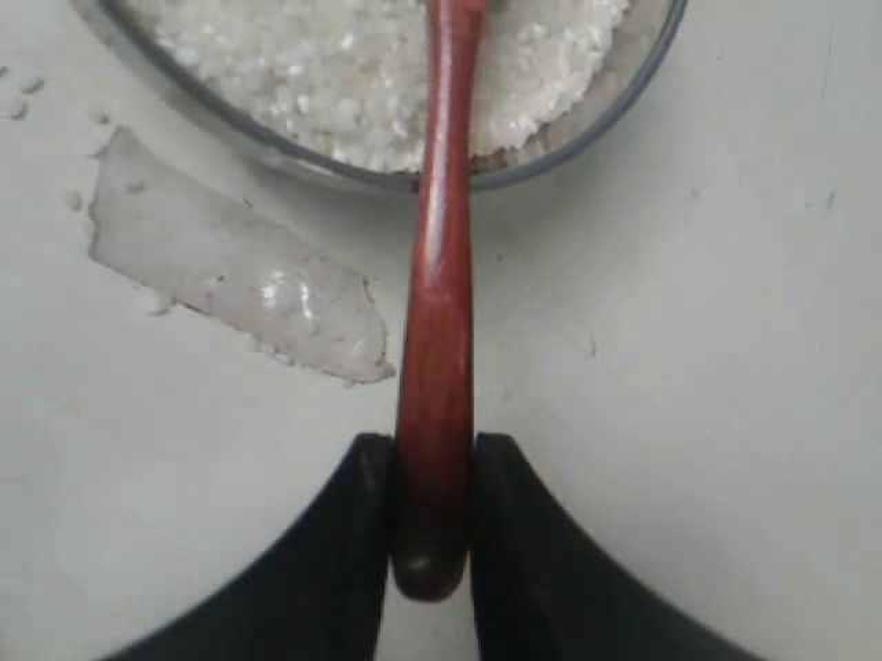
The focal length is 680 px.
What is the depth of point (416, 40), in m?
0.127
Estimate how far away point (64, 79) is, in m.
0.148
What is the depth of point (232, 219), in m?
0.169
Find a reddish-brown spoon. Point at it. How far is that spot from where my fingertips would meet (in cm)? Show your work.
Where the fingertips would meet: pixel (435, 482), depth ≈ 12.0 cm
Reddish-brown spoon: pixel (433, 434), depth ≈ 10.8 cm
Ahead = object depth − fingertip depth = 10.8 − 12.0 = -1.2 cm
Right of the fingertips ≈ 0.0 cm
Down from the fingertips ≈ -1.1 cm
Total distance = √(ahead² + right² + down²) = √((-1.2)² + 0.0² + (-1.1)²) = 1.6 cm
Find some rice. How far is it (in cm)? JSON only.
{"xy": [328, 72], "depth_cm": 11.7}
